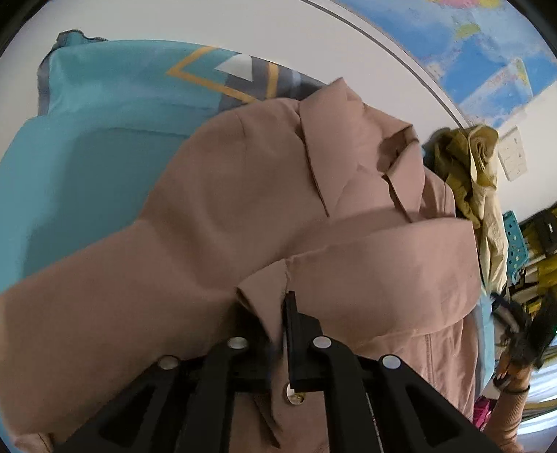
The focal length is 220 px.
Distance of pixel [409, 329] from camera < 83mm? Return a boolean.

False

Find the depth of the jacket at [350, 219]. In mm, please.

203mm.

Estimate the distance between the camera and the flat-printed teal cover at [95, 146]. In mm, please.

137mm.

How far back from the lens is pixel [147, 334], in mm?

76mm.

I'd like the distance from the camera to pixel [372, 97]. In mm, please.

261mm.

